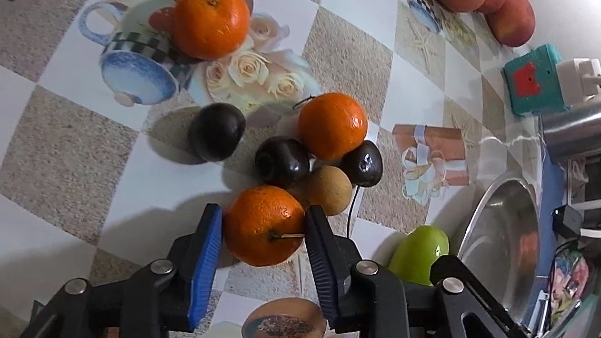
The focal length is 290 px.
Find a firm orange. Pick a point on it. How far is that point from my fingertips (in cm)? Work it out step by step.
Where the fingertips would meet: at (259, 210), depth ≈ 13.1 cm
Firm orange: at (265, 231), depth ≈ 11.3 cm
Ahead = object depth − fingertip depth = 11.3 − 13.1 = -1.8 cm
Right of the fingertips ≈ 0.2 cm
Down from the fingertips ≈ 0.4 cm
Straight-line distance = √(ahead² + right² + down²) = √((-1.8)² + 0.2² + 0.4²) = 1.9 cm
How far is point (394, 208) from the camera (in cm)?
17.7
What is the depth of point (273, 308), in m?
0.140
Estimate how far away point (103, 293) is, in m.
0.067
